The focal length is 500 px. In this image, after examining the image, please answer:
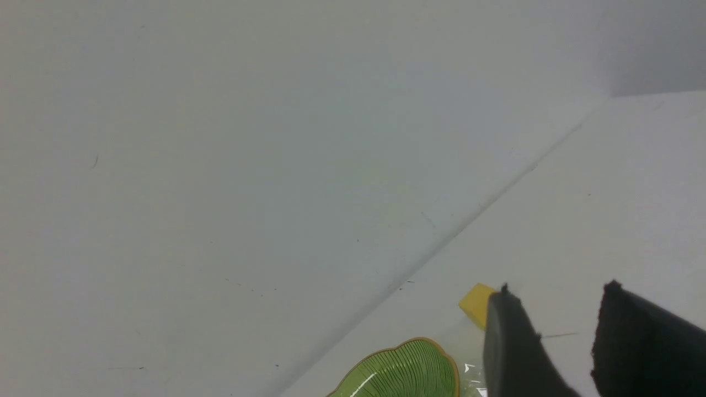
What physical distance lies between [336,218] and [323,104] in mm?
177

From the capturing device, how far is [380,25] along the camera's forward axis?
0.692m

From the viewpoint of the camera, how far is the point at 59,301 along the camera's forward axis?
0.735 meters

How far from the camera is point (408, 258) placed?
2.708ft

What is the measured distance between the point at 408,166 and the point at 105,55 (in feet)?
1.442

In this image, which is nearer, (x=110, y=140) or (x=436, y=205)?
(x=110, y=140)

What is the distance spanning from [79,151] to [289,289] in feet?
1.172

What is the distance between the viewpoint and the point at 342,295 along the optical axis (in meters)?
0.824

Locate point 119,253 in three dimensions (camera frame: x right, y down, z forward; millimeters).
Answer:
(-354, 67, 730)

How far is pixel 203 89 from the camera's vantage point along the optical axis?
67.6 cm

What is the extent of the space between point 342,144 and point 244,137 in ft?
0.464

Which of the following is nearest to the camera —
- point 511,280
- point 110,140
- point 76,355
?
point 511,280

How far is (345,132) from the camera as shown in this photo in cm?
73.5

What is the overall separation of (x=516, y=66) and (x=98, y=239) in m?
0.659

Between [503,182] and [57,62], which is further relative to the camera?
[503,182]

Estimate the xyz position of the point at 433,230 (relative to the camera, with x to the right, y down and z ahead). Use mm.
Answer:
(114, 38, 818)

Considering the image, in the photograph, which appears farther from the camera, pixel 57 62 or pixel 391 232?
pixel 391 232

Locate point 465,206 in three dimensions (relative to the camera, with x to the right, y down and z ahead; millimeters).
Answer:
(165, -2, 815)

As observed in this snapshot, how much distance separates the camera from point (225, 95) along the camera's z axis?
68.4cm

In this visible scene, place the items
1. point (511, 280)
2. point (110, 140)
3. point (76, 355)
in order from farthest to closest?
point (76, 355) → point (110, 140) → point (511, 280)

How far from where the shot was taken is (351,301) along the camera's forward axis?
0.829 m

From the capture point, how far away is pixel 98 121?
663 mm

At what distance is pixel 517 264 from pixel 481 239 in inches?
5.01
